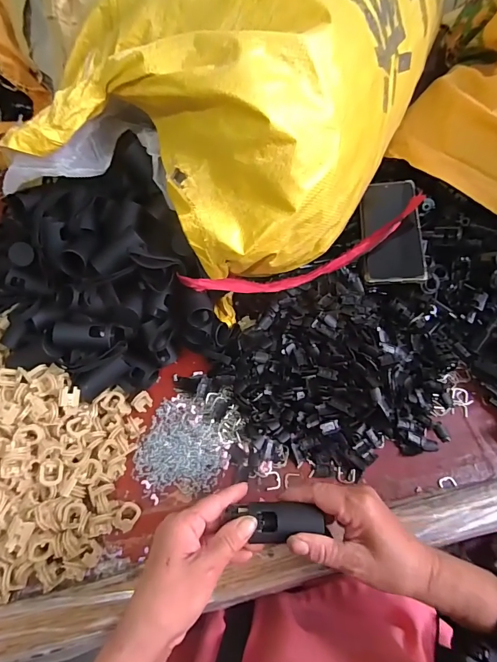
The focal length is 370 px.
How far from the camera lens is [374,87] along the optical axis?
40.8 cm

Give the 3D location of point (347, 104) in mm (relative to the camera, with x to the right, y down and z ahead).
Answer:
(99, -228, 375)

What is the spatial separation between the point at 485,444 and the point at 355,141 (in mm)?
386

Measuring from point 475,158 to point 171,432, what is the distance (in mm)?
541

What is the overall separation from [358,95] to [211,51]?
15.7 cm

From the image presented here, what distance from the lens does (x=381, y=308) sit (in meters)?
0.488

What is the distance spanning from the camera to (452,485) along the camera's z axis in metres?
0.418

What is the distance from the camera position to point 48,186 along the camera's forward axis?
443mm

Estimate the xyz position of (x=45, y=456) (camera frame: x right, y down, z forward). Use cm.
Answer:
(-21.4, 13.3, 39.3)

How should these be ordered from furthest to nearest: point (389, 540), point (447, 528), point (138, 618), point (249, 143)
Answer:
1. point (447, 528)
2. point (249, 143)
3. point (389, 540)
4. point (138, 618)

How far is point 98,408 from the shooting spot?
17.38 inches

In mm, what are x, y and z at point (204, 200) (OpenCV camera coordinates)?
(-47, -141, 399)

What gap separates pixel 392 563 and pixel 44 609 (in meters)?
0.313

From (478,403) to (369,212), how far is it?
12.01 inches

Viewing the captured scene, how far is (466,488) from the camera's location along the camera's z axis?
0.416 meters

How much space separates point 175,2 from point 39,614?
1.962 feet

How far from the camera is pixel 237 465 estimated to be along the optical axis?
0.425 metres

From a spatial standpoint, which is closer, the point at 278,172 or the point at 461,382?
the point at 278,172

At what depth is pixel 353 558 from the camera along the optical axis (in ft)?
0.917

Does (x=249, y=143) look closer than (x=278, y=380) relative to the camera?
Yes

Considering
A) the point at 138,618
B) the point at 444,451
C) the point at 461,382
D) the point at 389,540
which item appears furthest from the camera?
the point at 461,382

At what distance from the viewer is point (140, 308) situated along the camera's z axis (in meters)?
0.449
